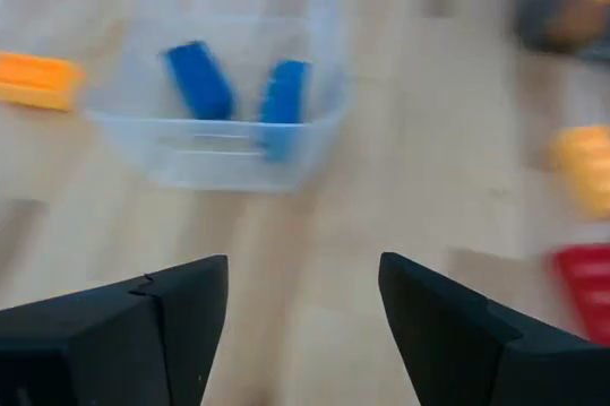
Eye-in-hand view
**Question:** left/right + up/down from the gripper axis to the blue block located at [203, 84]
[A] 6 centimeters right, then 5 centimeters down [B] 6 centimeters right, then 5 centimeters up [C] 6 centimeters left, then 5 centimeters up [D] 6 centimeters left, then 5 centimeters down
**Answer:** C

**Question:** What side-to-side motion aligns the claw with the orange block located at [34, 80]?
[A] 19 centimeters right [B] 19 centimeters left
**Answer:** B

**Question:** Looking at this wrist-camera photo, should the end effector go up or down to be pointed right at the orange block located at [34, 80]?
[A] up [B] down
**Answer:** A

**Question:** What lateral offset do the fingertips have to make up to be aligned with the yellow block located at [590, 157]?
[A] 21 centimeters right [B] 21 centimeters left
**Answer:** A

